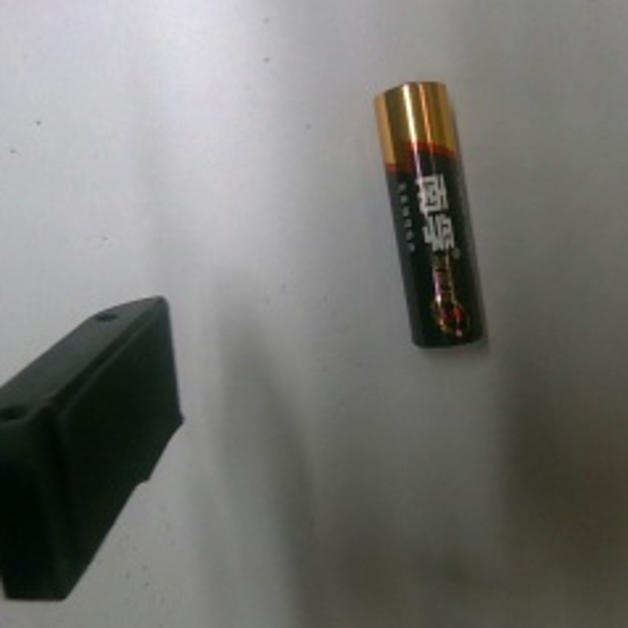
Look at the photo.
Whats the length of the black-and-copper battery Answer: 4.8 cm
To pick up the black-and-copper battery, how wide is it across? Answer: 1.4 cm
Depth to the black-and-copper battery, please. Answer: 10.4 cm
